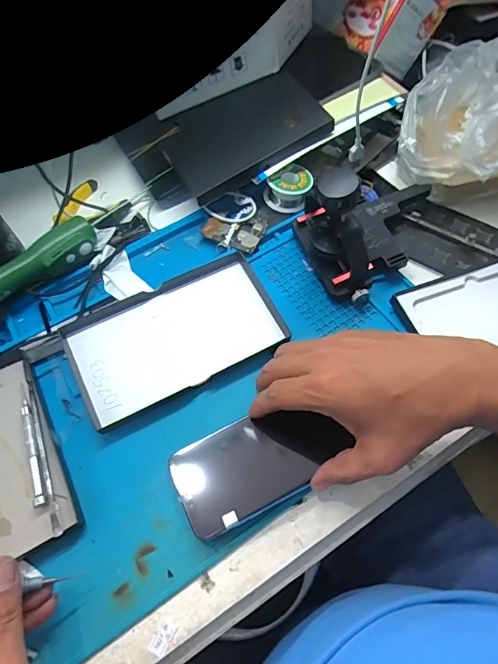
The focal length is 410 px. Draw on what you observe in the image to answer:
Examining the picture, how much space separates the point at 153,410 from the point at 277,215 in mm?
270

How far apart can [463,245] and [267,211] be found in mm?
221

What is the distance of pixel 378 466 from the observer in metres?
0.28

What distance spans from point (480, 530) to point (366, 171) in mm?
440

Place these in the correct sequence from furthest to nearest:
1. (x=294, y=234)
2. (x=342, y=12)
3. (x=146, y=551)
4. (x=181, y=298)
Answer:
(x=342, y=12) → (x=294, y=234) → (x=181, y=298) → (x=146, y=551)

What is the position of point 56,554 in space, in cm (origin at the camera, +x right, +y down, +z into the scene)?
(-15.1, 17.4, 32.1)

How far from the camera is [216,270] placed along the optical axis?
43.3 cm

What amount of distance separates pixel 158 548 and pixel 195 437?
90 millimetres

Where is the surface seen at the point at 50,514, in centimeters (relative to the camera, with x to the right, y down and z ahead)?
(-15.4, 14.2, 32.0)

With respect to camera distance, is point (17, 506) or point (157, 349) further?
point (157, 349)

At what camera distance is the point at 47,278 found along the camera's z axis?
42.9cm

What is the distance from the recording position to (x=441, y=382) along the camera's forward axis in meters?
0.26

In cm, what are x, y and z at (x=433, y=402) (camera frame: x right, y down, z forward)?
(11.6, 4.4, 25.8)

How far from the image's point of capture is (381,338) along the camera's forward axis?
289 mm

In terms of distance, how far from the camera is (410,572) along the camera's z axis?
1.462 feet

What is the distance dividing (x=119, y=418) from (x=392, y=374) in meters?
0.24

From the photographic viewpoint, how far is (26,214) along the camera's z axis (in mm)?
504

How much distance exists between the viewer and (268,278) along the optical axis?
445 mm

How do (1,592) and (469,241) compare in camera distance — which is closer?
(1,592)

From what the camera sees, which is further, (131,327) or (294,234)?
(294,234)

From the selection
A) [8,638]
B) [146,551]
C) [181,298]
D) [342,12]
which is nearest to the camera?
[8,638]

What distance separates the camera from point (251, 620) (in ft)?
1.16

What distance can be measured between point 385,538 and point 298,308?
28.0 centimetres
